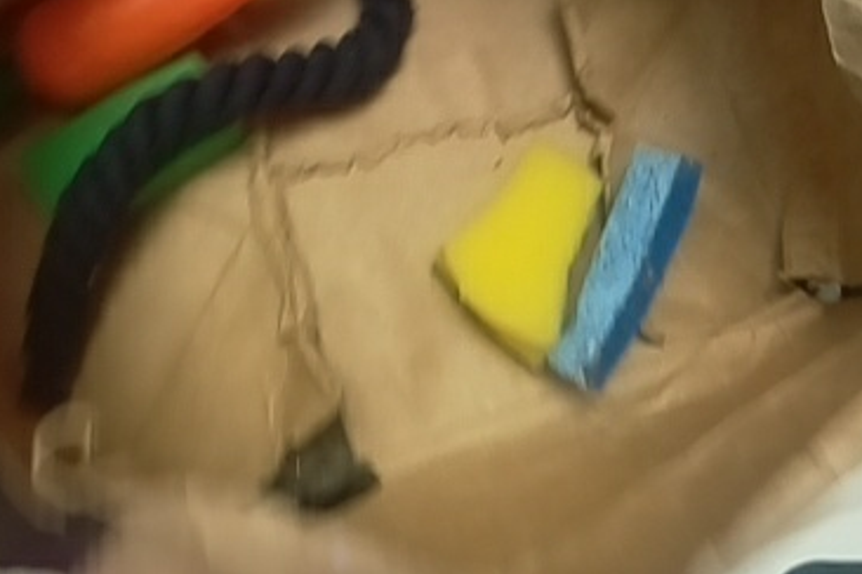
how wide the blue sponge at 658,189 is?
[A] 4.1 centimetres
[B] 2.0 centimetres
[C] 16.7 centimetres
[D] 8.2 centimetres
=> [B]
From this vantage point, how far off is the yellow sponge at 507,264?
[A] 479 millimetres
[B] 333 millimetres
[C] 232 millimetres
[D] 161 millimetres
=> [C]
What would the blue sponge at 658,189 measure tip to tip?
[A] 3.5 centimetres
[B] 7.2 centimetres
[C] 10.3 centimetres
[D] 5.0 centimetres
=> [B]
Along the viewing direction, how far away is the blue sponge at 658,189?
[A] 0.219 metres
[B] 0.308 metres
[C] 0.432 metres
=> [A]
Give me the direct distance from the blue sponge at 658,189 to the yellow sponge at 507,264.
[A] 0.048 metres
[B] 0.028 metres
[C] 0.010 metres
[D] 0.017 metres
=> [A]
